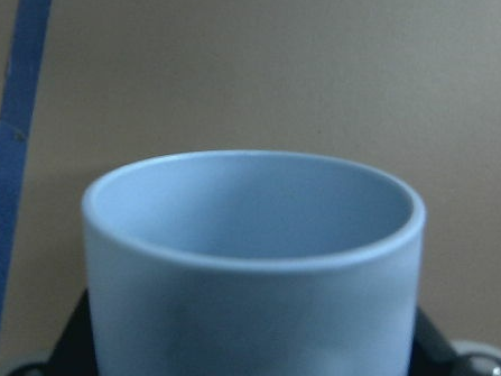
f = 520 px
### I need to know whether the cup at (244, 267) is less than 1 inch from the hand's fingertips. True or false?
false

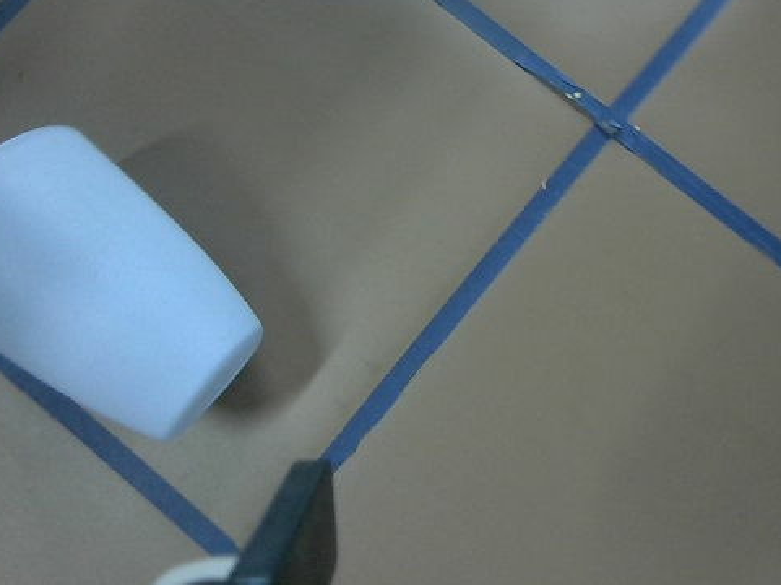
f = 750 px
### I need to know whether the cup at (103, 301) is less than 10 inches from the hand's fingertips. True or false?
true

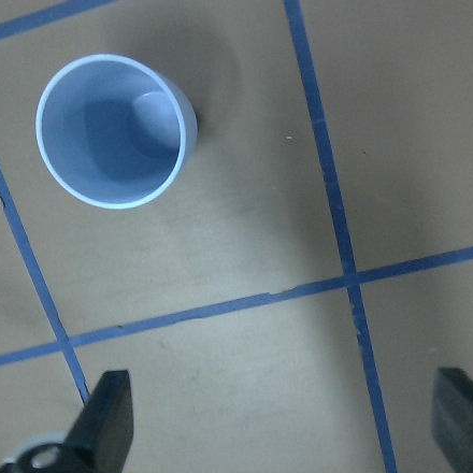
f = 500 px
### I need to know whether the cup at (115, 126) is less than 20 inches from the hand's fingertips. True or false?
true

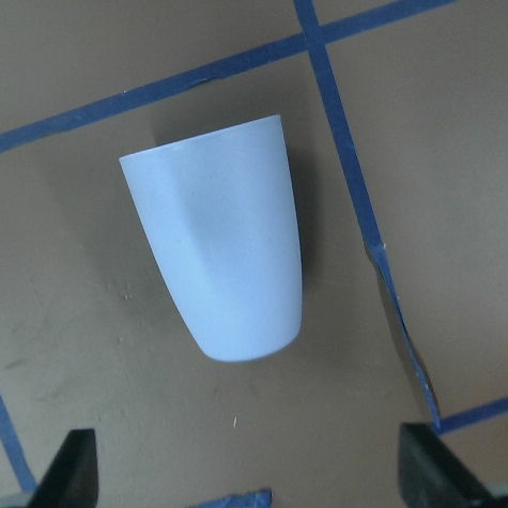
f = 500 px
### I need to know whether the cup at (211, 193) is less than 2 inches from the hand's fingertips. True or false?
false

